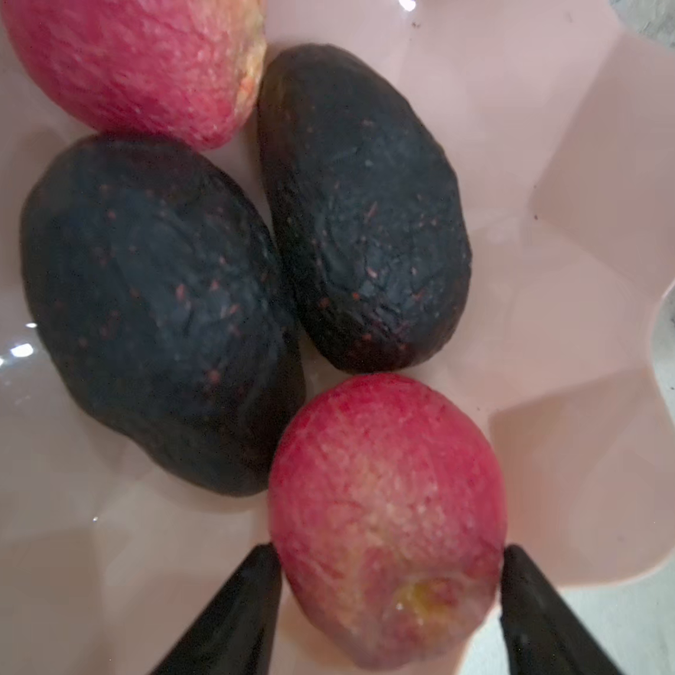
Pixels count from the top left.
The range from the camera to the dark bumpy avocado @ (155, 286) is 8.4 cm.
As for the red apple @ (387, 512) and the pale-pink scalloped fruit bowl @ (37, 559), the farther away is the pale-pink scalloped fruit bowl.
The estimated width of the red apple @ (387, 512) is 5.1 cm.
